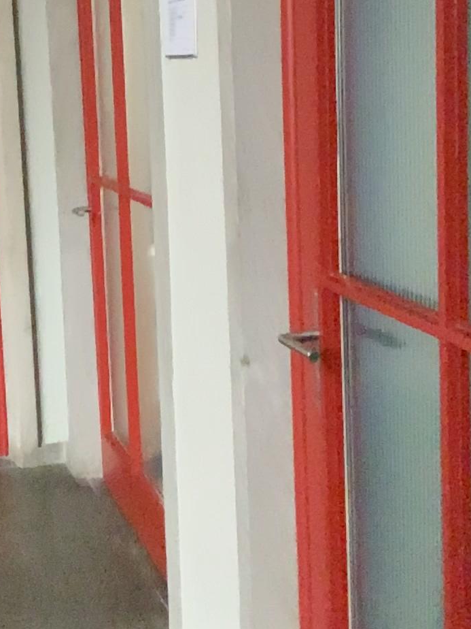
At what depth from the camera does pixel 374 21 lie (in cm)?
202

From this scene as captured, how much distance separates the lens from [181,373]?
251 cm

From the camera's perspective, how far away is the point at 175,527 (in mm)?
2707

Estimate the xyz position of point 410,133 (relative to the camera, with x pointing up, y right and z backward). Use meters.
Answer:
(0.34, 0.33, -2.02)

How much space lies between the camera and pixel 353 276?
83.3 inches

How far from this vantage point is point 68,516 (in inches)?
143

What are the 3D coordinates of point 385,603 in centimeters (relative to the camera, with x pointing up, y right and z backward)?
(-58, 30, -233)

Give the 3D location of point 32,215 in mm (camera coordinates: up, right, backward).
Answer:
(361, -745, -3933)

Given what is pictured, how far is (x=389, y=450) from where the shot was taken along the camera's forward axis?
2184 millimetres

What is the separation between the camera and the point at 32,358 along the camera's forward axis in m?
4.06

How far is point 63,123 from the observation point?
12.1 feet

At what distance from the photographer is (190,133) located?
90.4 inches
